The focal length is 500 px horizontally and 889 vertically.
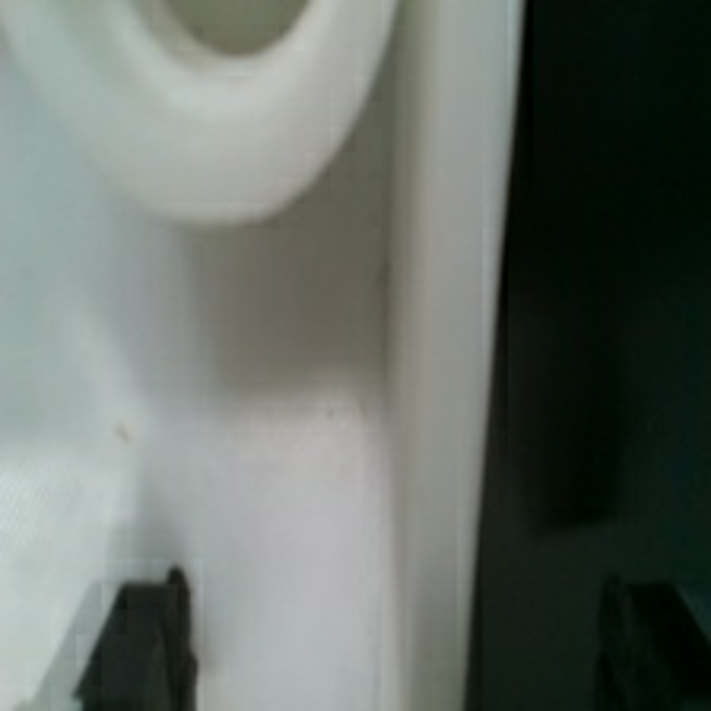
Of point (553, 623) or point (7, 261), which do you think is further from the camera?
point (553, 623)

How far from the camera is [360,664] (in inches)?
3.71

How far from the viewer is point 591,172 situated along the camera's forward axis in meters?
0.076

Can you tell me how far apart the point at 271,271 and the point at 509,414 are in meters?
0.042

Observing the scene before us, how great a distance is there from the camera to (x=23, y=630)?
0.281 ft

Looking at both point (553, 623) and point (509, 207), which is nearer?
point (509, 207)

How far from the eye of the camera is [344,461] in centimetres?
8.3

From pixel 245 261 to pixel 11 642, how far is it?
57mm

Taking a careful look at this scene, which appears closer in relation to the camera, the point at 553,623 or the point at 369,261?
the point at 369,261

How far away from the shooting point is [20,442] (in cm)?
7.7

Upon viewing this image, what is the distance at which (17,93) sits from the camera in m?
0.066

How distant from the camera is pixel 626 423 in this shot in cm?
8.7

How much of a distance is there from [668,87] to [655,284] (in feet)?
0.058

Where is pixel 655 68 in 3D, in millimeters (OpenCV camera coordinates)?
(43, -23, 73)

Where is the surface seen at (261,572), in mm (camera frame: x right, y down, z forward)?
(-17, 22, 87)

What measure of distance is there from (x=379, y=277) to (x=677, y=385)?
0.053m

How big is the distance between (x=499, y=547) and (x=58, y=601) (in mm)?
77

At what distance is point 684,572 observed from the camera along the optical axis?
9.7 cm

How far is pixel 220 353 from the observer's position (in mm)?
76

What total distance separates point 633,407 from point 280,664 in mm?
67

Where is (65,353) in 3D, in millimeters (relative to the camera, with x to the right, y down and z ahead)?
(-44, 0, 75)
